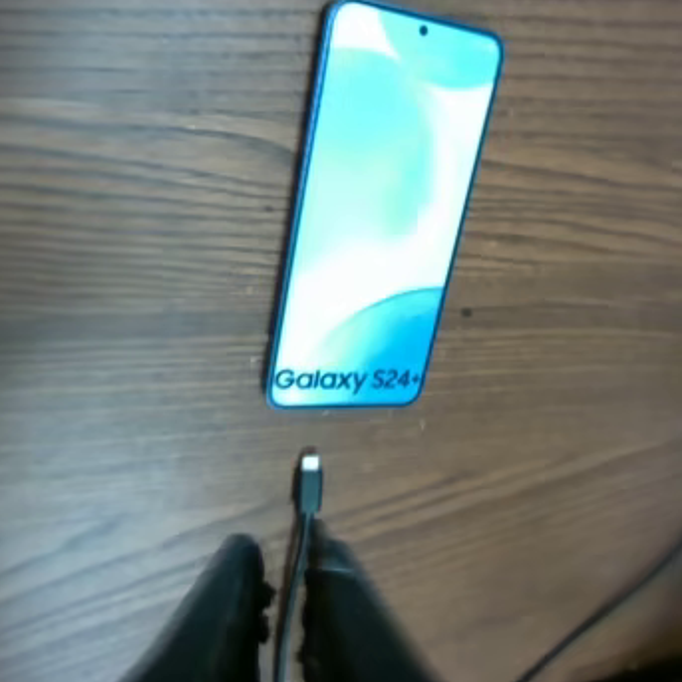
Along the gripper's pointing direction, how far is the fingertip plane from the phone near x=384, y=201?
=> 17.8 centimeters from the fingertips.
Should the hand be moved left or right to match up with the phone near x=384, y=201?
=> Right, no doubt.
